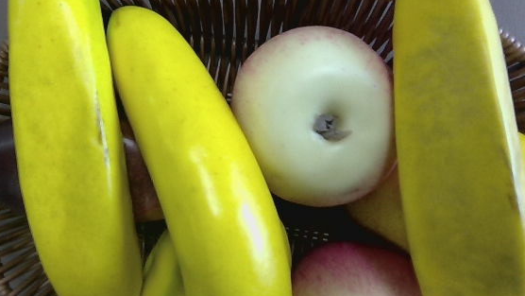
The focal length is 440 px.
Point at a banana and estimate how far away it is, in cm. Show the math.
Position in the image: (68, 136)
Edge pixels: (14, 135), (118, 119)
Size in pixels = √((118 − 14)² + (135 − 119)²) = 105 px
True size ≈ 3.9 cm
Distance from the camera = focal length × true size ÷ size in pixels = 440 × 3.9 ÷ 105 = 16.3 cm
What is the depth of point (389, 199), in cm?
19.7
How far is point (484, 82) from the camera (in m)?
0.15
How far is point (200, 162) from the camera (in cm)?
16.3
